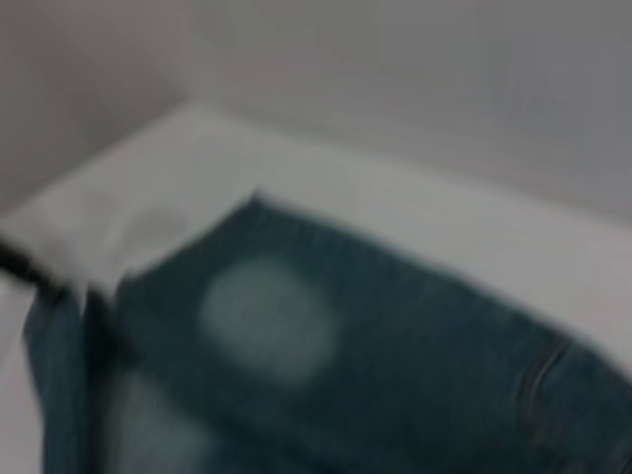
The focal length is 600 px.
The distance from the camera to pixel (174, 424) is 46.3cm.
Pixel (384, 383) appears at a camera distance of 42.8cm.
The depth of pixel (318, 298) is 52.1cm.
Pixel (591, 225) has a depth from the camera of 47.6cm.
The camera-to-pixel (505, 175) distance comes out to 50.6cm.
